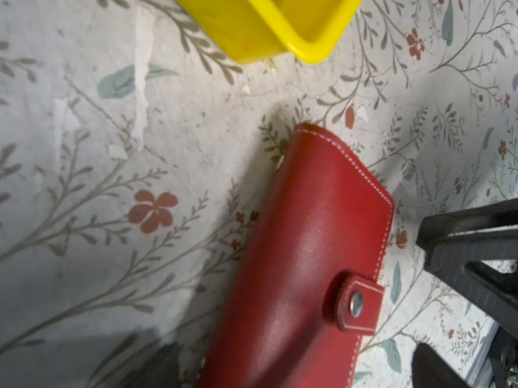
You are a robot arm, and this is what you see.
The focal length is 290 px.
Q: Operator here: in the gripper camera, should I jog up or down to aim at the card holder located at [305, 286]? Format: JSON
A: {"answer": "up"}
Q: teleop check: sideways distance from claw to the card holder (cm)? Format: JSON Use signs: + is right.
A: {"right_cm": 0.4}
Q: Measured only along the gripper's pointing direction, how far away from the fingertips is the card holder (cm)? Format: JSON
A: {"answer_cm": 1.5}
